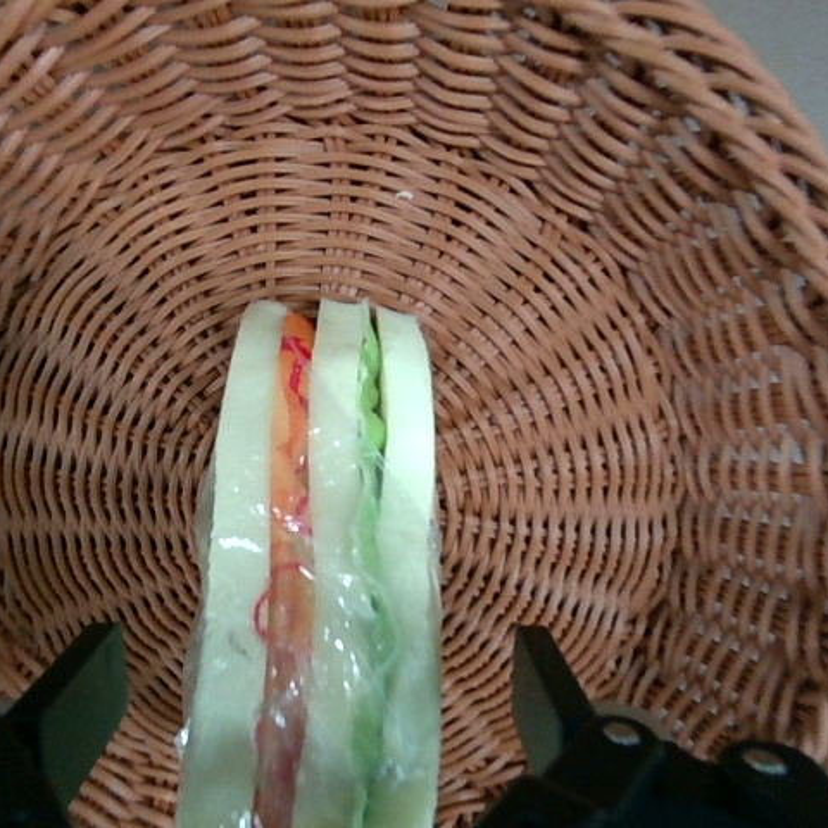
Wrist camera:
Input: In the photo, does the basket at x=646, y=345 appear to the left of the hand?
Output: no
Input: After a 1 inch push forward along its pointing axis, is the end effector still shy of the basket at x=646, y=345?
Output: yes
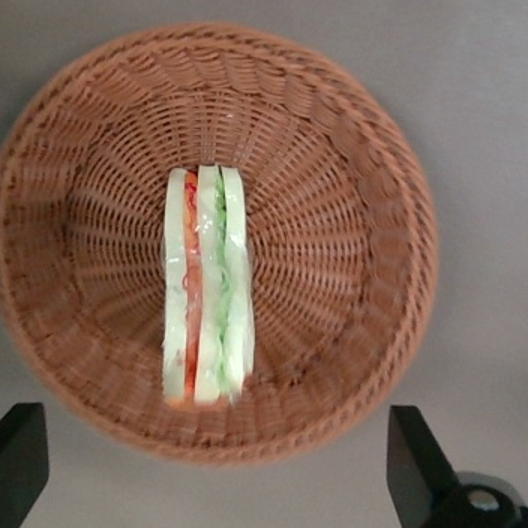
Input: In the photo, does the basket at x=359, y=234 appear to the left of the hand?
Output: no
Input: After a 3.8 inches push forward along its pointing axis, is the end effector still shy of the basket?
Output: yes
